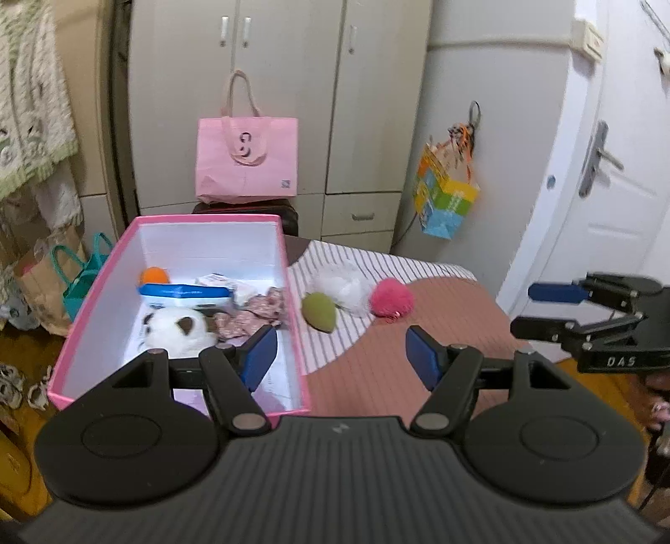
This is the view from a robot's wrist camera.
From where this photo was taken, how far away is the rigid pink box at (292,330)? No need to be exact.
253 millimeters
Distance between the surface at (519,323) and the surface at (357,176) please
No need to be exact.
1060 millimeters
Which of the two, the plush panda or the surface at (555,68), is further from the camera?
the surface at (555,68)
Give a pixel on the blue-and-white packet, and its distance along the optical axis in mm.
(186,295), 308 millimeters
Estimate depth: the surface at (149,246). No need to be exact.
390 millimeters
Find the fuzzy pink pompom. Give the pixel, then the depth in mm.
(391,298), 421 millimeters
